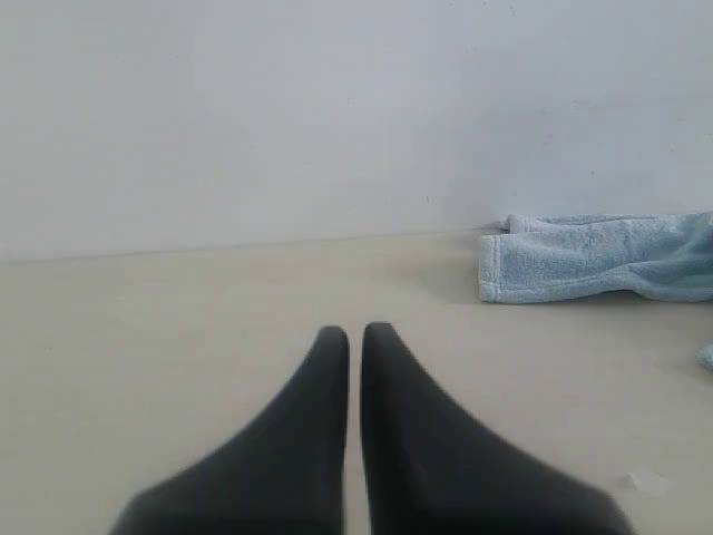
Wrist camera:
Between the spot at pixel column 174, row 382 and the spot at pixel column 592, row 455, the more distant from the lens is the spot at pixel column 174, row 382.
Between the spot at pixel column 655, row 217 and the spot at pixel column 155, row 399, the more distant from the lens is the spot at pixel column 655, row 217.
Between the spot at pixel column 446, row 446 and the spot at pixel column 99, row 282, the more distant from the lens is the spot at pixel column 99, row 282.
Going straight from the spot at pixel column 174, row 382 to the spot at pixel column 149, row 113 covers 31 cm.
